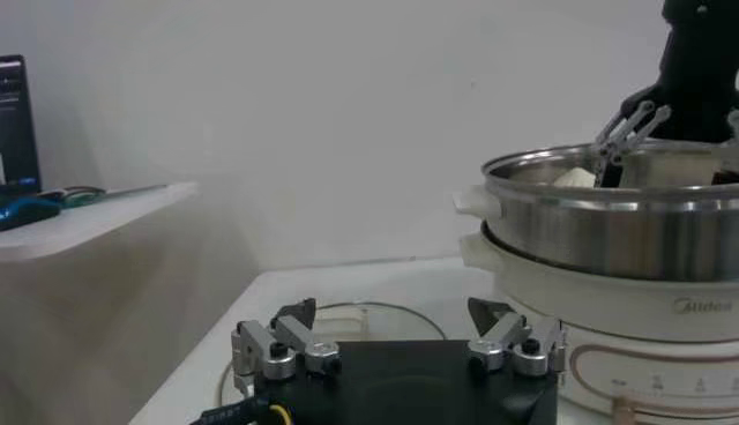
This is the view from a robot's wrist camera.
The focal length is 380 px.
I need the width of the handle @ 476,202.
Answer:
48 millimeters
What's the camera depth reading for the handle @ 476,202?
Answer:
393 millimeters
